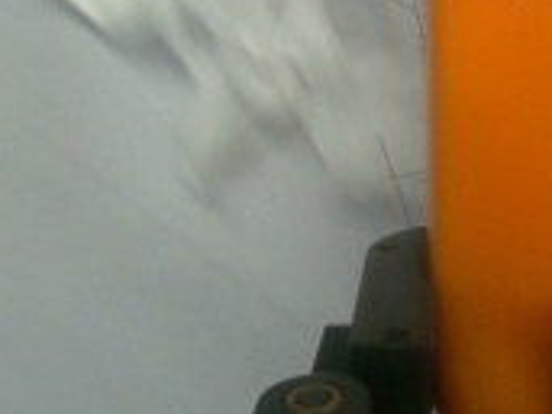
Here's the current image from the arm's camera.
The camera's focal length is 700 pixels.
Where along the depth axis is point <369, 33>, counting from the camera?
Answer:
19.5 cm
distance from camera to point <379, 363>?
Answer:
7.5 cm
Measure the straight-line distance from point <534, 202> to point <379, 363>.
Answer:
2.8 cm
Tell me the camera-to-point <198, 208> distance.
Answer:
20.4 cm
